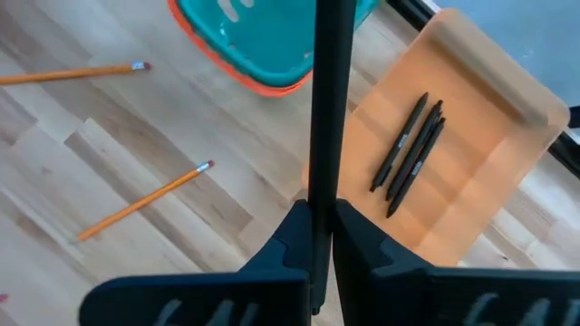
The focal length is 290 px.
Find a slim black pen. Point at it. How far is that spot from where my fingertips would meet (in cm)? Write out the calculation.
Where the fingertips would meet: at (323, 213), depth ≈ 10.9 cm
Slim black pen: at (431, 119), depth ≈ 37.2 cm
Ahead = object depth − fingertip depth = 37.2 − 10.9 = 26.3 cm
Right of the fingertips ≈ 16.3 cm
Down from the fingertips ≈ -7.5 cm
Distance = √(ahead² + right² + down²) = √(26.3² + 16.3² + (-7.5)²) = 31.8 cm
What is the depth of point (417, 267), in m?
0.061
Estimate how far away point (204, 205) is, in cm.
35.2
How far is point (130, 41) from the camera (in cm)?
36.1
